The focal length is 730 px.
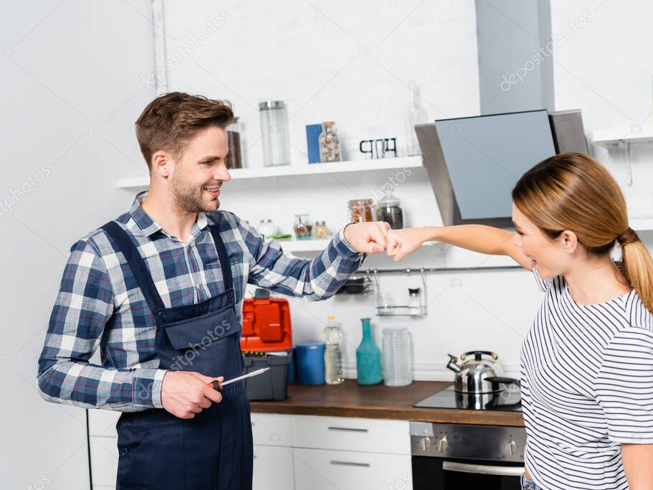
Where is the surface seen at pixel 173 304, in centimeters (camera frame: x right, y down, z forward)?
(-37, 15, 179)

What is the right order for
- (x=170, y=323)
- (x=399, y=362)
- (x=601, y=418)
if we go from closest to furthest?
1. (x=601, y=418)
2. (x=170, y=323)
3. (x=399, y=362)

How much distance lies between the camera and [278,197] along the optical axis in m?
3.30

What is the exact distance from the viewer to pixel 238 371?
1900 millimetres

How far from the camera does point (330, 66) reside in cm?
317

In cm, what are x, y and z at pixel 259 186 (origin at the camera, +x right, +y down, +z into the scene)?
(-30, -26, 332)

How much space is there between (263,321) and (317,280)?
1080 mm

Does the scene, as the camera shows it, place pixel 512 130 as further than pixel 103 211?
No

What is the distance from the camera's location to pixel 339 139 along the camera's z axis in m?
3.11

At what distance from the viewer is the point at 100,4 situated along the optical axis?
3163mm

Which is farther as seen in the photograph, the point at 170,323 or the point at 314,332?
the point at 314,332

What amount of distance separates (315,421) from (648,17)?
1.91 meters

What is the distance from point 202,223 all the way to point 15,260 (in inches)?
44.6

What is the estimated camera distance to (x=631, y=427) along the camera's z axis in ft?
4.16

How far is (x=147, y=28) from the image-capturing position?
11.3 feet

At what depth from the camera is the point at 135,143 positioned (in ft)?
11.1

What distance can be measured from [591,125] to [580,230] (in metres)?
1.57

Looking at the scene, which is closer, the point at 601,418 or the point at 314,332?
the point at 601,418

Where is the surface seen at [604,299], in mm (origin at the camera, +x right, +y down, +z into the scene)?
(526, 103, 1386)

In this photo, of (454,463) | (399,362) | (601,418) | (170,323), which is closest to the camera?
(601,418)

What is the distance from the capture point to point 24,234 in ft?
8.88

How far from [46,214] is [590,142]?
2083 mm

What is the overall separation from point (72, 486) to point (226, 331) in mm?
1499
